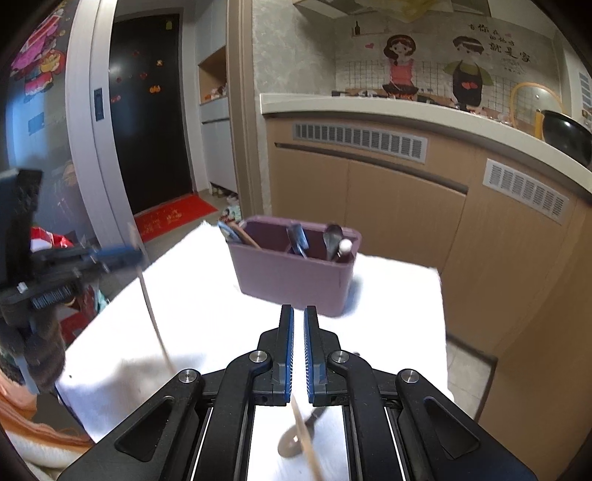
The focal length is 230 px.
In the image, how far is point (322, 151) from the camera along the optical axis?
87.4 centimetres

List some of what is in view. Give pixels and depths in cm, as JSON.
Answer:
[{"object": "metal spoon", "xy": [296, 441], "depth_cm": 17.3}, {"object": "caddy", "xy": [296, 270], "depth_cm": 29.8}]

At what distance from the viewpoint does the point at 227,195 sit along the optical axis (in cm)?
215.2

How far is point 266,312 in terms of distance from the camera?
0.339 metres

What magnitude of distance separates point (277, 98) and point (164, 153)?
157.0cm

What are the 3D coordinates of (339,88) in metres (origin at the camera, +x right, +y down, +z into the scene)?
(0.282, -0.999, 1.240)

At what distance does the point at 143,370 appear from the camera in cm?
23.3

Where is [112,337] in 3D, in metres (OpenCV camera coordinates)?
(-0.317, 0.162, 0.271)

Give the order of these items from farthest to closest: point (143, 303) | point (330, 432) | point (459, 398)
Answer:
point (459, 398) → point (143, 303) → point (330, 432)

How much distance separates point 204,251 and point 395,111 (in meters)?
0.655

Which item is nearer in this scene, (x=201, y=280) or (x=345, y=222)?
(x=201, y=280)

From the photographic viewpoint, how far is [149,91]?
153.5cm

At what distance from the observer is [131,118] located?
5.095 feet

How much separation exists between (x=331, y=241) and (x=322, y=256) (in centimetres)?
4.1

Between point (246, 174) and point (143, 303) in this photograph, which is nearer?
point (143, 303)

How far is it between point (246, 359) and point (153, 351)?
0.980 ft

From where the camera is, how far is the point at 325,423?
0.191m

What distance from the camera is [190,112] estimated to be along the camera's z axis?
6.055ft
